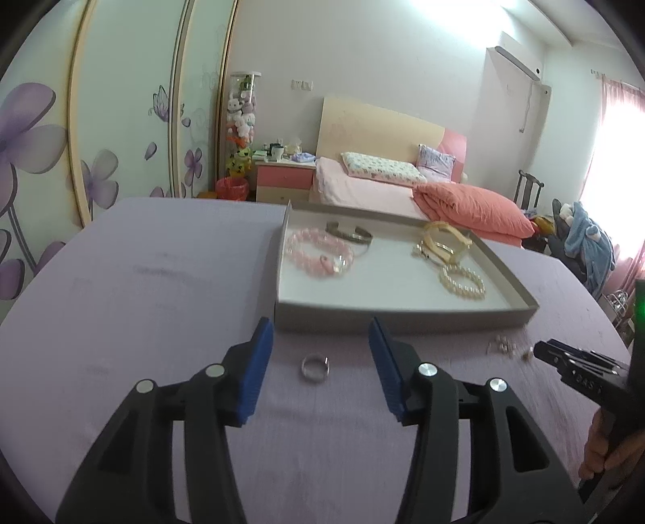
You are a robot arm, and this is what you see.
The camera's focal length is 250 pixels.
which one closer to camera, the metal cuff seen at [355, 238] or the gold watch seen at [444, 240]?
the metal cuff
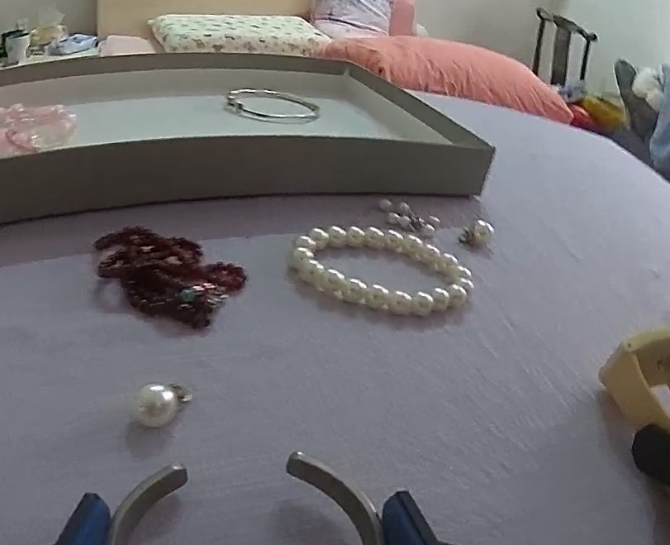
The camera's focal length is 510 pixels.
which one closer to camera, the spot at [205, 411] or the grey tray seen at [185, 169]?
the spot at [205, 411]
